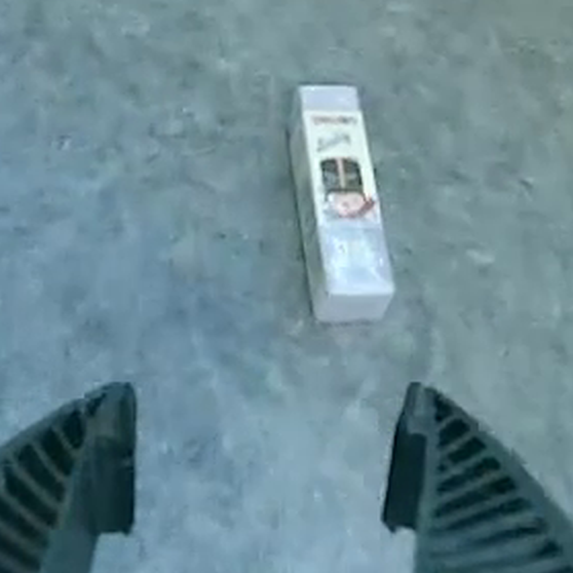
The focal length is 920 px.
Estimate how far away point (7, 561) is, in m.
0.094
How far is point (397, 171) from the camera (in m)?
0.248
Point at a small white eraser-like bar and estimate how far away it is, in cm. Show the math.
Pixel: (341, 231)
Endpoints: (299, 208), (378, 196)
Apparent span = sqrt((378 - 299)^2 + (208 - 196)^2) = 80 px
Physical span: about 2.0 cm
Distance = focal length * physical span / apparent span = 920 * 2.0 / 80 = 23.0 cm
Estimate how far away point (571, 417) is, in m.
0.216
